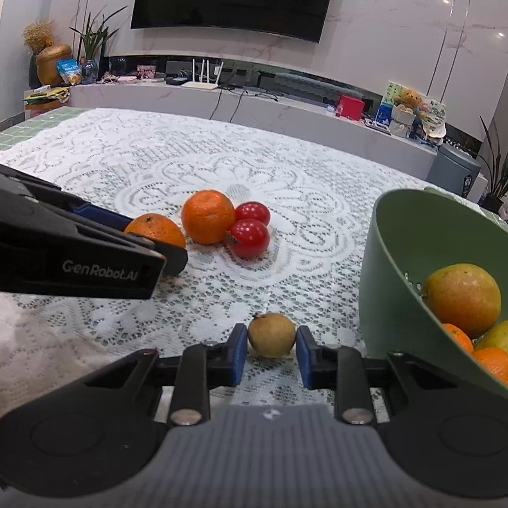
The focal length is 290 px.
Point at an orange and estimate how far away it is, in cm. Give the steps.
Pixel: (208, 214)
Edge pixels: (193, 239), (221, 193)
Span in pixels = sqrt((221 - 193)**2 + (239 - 193)**2) = 54 px
True span ~ 4.2 cm
Distance from the camera = focal length * true span / span in pixels = 290 * 4.2 / 54 = 22.6 cm
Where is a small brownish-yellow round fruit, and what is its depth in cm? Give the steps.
Pixel: (271, 332)
Edge pixels: (271, 313), (271, 357)
Span in pixels = 357 - 313 = 44 px
True span ~ 2.2 cm
Distance from the camera = focal length * true span / span in pixels = 290 * 2.2 / 44 = 14.5 cm
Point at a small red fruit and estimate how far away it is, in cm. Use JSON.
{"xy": [256, 210], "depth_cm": 24.2}
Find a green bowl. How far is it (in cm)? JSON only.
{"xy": [421, 231], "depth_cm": 22.4}
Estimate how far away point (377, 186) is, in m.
0.418
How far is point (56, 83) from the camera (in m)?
1.394
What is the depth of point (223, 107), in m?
1.421
